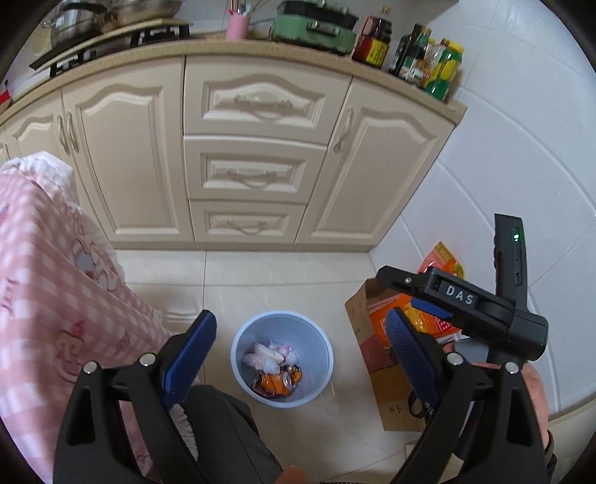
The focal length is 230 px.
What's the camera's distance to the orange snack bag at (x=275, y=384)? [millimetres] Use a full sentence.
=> In camera coordinates, the orange snack bag at (x=275, y=384) has a depth of 609 millimetres.
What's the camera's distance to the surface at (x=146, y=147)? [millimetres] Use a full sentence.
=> In camera coordinates, the surface at (x=146, y=147) has a depth of 487 millimetres.
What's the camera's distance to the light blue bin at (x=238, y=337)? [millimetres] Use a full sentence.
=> In camera coordinates, the light blue bin at (x=238, y=337) has a depth of 499 millimetres.
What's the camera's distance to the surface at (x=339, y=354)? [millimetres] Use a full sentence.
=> In camera coordinates, the surface at (x=339, y=354) has a depth of 805 millimetres.
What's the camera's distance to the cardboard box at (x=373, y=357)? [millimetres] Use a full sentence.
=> In camera coordinates, the cardboard box at (x=373, y=357) has a depth of 724 millimetres.
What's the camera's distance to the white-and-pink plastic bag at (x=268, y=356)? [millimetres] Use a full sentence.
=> In camera coordinates, the white-and-pink plastic bag at (x=268, y=356) has a depth of 655 millimetres.
